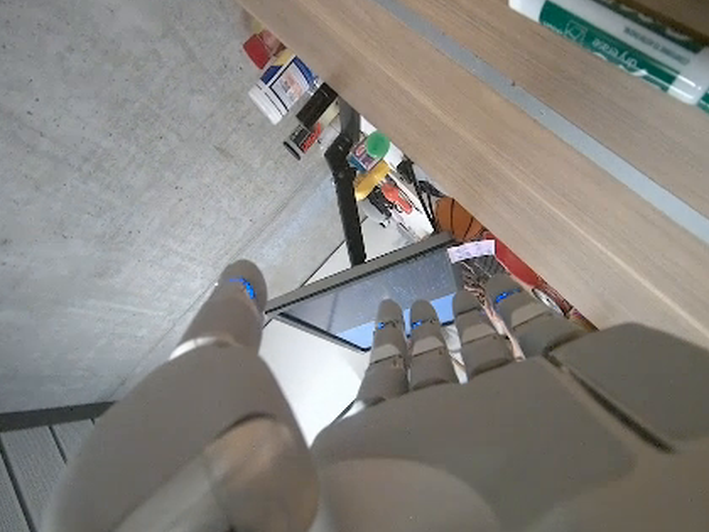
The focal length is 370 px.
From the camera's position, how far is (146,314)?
159.9 cm

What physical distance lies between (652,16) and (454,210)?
633mm

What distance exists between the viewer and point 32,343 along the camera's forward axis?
1271 mm

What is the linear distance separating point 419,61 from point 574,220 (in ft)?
0.610

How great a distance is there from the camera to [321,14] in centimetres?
44.9

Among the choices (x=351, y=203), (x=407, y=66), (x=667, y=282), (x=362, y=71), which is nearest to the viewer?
(x=667, y=282)

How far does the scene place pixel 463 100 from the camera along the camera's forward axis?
33.5cm

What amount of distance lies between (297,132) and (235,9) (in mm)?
357

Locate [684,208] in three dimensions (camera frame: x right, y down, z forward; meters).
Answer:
(0.189, -0.029, 0.225)

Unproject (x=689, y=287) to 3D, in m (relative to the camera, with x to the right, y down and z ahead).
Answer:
(0.235, 0.015, 0.273)

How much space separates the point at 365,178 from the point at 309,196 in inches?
23.81

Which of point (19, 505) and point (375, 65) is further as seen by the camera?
point (19, 505)

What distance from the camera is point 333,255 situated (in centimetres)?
249.1

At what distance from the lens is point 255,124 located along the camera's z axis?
1373 millimetres

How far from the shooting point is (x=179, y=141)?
1189 millimetres

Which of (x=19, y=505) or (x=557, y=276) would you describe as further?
(x=19, y=505)

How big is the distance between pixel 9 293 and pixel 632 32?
4.938 feet

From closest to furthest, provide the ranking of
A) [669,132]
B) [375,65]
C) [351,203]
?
[669,132] < [375,65] < [351,203]

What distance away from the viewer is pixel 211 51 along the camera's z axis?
1.090 metres

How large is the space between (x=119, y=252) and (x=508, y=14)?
1.411 m

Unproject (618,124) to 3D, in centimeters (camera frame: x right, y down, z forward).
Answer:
(14.7, -7.2, 22.0)

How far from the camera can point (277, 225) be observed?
6.125ft

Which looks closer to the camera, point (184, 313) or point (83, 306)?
point (83, 306)
